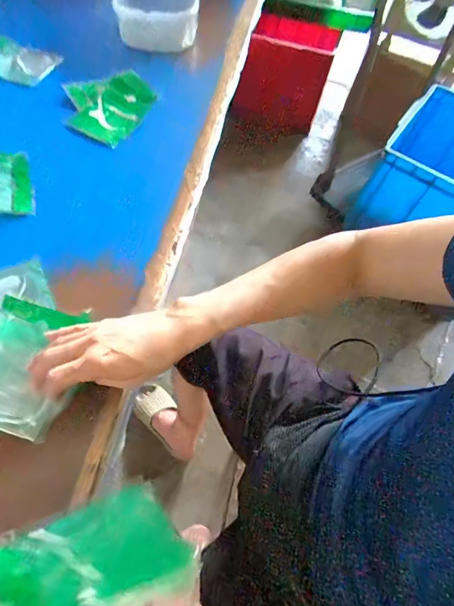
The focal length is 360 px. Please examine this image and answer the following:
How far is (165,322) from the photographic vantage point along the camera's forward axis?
0.359 meters

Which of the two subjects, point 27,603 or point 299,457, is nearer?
point 27,603

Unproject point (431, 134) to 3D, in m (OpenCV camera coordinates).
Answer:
(0.603, -0.500, 1.064)

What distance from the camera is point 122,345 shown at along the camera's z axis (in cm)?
34.0

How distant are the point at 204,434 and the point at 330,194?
905mm

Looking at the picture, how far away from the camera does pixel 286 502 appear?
0.468 meters

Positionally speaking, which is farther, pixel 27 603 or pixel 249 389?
pixel 249 389

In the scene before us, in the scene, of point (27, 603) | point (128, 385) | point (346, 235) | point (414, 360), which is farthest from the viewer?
point (414, 360)

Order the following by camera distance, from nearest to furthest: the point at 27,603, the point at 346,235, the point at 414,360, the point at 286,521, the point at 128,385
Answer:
1. the point at 27,603
2. the point at 128,385
3. the point at 346,235
4. the point at 286,521
5. the point at 414,360

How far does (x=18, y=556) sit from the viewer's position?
244mm

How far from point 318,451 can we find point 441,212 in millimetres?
900

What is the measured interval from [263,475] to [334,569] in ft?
0.405

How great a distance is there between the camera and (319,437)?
0.481 m

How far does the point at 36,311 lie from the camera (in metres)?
0.404

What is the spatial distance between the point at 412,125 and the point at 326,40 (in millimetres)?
994

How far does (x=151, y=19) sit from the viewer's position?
0.685 meters

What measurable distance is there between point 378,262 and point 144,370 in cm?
28.2

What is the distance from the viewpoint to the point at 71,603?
0.242 meters

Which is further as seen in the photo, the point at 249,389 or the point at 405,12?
the point at 405,12

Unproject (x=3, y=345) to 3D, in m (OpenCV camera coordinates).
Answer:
(-0.244, 0.046, 0.387)

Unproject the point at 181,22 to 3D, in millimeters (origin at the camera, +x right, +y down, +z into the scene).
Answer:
(-91, -558, 696)

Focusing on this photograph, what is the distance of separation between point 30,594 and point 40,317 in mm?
254

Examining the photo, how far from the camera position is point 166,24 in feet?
2.254
